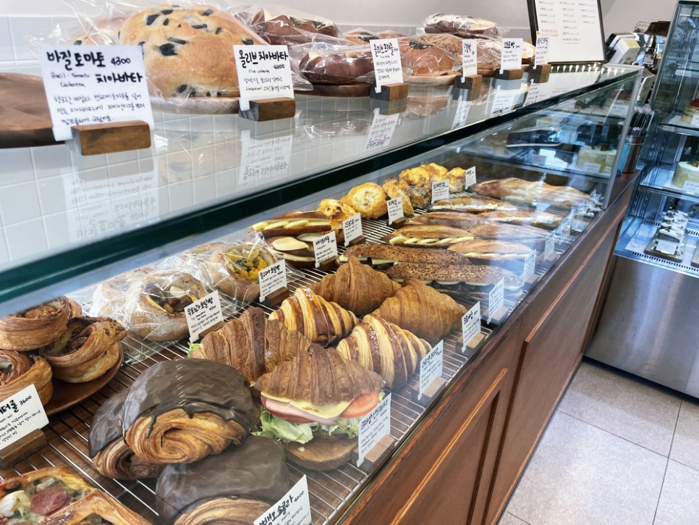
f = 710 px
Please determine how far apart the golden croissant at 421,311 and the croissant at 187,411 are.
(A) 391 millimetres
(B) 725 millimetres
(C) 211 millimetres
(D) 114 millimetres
(A) 391 millimetres

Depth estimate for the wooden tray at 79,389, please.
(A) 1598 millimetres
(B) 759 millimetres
(B) 759 millimetres

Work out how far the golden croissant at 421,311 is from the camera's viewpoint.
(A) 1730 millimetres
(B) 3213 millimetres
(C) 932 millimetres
(C) 932 millimetres

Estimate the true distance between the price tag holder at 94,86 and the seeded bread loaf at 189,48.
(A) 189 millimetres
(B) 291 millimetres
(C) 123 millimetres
(A) 189 millimetres

